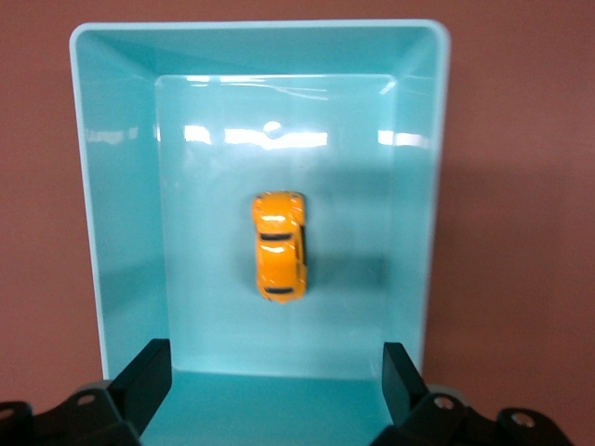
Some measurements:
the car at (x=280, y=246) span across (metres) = 0.044
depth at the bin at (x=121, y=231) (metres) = 0.296
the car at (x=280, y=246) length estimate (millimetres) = 102
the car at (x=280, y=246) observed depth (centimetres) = 31.4
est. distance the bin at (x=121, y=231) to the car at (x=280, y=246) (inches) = 5.2
